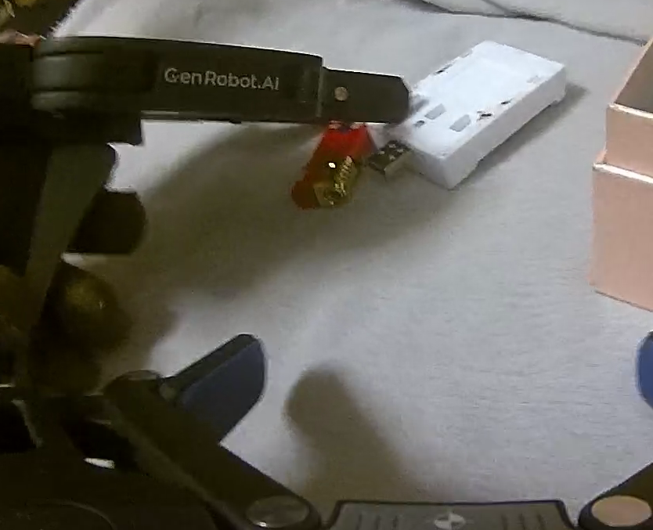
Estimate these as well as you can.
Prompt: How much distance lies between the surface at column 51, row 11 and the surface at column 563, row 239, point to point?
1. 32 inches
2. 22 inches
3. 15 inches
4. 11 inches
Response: 2

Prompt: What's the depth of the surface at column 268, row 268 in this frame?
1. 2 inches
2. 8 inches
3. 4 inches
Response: 2

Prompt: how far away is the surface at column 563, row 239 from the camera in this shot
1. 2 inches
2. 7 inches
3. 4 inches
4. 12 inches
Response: 2

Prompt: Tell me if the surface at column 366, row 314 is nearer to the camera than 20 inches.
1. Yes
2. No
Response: 1

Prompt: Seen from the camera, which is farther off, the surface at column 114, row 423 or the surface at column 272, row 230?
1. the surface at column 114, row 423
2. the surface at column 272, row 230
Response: 2

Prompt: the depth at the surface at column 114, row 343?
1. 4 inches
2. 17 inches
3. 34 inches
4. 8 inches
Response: 4

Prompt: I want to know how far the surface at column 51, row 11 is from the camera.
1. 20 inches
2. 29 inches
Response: 1

